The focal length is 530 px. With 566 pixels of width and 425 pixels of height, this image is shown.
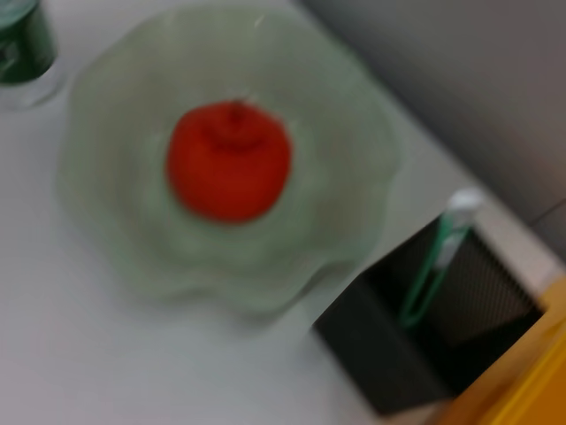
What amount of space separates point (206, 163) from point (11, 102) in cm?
16.6

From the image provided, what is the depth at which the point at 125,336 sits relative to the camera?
0.338 m

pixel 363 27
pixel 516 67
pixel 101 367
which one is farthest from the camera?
pixel 363 27

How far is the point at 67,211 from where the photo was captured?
0.363 m

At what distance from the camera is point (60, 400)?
0.318 meters

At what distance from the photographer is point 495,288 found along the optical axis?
298mm

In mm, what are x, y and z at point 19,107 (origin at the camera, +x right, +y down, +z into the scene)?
(-197, -78, 395)

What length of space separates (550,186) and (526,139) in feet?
0.148

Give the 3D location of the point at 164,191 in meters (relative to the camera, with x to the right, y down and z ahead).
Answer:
(-0.087, -0.015, 0.376)

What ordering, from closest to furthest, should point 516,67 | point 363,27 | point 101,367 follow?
point 101,367 < point 516,67 < point 363,27

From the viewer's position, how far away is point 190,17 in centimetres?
37.7

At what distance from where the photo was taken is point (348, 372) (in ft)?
1.136

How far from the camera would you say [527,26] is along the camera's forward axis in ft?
1.191

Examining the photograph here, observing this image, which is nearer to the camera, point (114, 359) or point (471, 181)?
point (114, 359)

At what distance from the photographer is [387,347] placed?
0.286 meters

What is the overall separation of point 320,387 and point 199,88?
0.230 m

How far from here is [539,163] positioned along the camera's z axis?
1.402 feet

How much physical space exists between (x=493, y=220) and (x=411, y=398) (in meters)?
0.180

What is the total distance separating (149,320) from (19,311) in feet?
0.260

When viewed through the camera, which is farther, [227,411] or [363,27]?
[363,27]

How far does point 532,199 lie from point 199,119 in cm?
29.1

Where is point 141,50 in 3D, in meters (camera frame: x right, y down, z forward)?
(-0.099, -0.109, 0.363)

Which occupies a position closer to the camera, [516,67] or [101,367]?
[101,367]
